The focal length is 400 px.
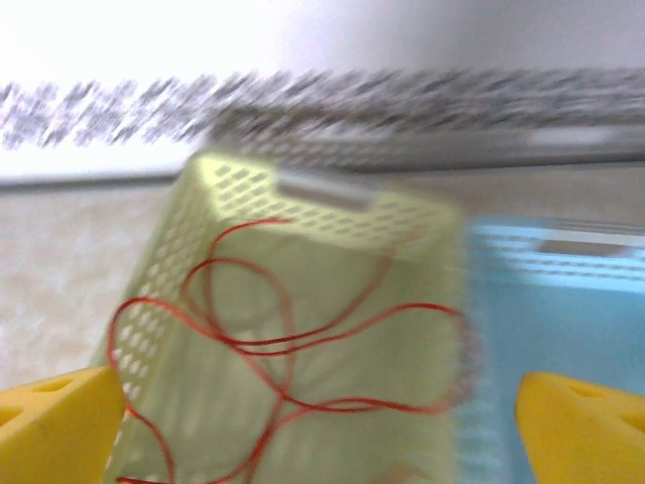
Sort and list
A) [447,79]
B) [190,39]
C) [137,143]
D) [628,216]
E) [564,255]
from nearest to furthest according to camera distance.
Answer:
[190,39] → [564,255] → [447,79] → [137,143] → [628,216]

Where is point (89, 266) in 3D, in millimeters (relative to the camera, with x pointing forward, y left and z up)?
(342, 197, -19)

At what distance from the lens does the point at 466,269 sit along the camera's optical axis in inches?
10.59

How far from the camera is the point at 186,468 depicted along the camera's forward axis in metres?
0.272

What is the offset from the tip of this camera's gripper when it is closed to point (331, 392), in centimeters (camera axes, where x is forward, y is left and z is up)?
(20.7, -1.1, -7.8)

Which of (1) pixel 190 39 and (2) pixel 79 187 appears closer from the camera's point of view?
(1) pixel 190 39

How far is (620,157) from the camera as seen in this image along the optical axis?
17.83 inches

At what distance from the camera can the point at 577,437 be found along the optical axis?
7.4 cm

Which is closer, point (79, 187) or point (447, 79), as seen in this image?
point (447, 79)

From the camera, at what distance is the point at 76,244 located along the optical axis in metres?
0.352

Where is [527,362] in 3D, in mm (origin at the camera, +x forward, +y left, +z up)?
(322, -173, -96)

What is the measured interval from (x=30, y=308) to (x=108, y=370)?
298 millimetres

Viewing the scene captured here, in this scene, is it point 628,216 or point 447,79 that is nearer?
point 447,79

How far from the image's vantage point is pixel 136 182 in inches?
15.38

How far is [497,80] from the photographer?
349 mm

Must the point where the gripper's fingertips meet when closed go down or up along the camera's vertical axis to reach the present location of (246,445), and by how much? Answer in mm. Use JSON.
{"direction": "down", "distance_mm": 108}

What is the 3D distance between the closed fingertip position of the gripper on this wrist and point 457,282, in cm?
19.5

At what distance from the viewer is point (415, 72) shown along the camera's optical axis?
33.3 centimetres

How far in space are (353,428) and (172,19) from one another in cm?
31.7

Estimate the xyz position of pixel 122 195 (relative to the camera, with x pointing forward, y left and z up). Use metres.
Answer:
(0.380, 0.186, 0.048)

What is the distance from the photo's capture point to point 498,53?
32.6 centimetres

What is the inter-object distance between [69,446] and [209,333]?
9.58 inches

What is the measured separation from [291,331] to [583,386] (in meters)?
0.254

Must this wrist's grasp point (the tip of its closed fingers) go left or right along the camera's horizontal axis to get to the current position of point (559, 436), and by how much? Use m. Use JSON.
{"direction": "right", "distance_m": 0.049}

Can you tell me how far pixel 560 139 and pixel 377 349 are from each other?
0.314 metres

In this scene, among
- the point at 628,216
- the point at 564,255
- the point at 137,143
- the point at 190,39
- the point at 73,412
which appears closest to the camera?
the point at 73,412

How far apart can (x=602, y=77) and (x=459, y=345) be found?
0.298 meters
